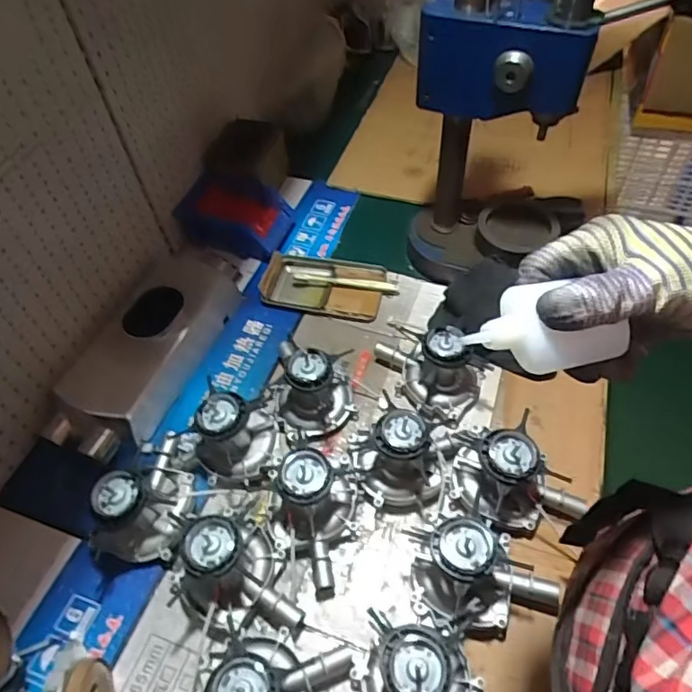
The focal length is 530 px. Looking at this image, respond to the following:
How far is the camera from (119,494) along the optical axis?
588 mm

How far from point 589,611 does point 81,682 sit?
443mm

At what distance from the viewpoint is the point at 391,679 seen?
1.548ft

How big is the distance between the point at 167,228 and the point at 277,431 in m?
0.45

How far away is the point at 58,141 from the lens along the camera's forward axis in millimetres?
684

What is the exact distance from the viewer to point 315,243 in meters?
0.98

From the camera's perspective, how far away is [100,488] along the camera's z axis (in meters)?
0.59

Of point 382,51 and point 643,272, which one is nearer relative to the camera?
point 643,272

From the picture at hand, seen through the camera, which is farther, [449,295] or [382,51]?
[382,51]

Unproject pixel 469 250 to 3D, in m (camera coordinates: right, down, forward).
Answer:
(0.207, -0.160, 0.895)

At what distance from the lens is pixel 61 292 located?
0.73m

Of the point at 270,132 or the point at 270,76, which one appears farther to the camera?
the point at 270,76

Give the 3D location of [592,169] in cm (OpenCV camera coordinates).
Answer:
(55.9, -40.0, 121.1)

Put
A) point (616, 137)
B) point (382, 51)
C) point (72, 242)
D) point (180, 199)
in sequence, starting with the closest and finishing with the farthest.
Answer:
point (72, 242) → point (180, 199) → point (616, 137) → point (382, 51)

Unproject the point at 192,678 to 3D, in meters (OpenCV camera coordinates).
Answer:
(-0.161, 0.349, 0.562)

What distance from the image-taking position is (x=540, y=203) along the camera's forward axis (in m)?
0.98

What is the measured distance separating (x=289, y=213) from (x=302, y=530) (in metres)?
0.59

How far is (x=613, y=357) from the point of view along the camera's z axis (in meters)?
0.29

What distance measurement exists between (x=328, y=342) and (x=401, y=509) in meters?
0.31

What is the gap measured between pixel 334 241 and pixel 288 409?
0.37m

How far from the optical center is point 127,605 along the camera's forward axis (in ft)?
2.01

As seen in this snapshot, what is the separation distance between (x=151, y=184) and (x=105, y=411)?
0.39 meters

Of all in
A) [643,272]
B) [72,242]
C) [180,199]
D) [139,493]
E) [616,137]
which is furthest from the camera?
[616,137]
